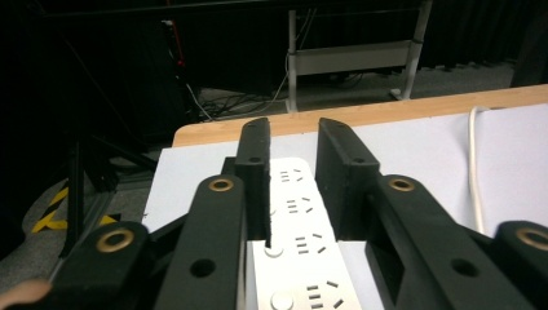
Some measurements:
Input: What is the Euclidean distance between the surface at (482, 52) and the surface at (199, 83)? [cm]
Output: 227.7 cm
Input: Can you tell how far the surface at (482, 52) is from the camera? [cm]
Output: 227.1 cm
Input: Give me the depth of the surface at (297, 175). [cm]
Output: 29.2 cm
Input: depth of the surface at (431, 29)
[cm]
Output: 214.3 cm
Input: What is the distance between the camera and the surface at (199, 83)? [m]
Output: 1.933 m
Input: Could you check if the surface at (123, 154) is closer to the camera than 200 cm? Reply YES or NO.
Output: YES
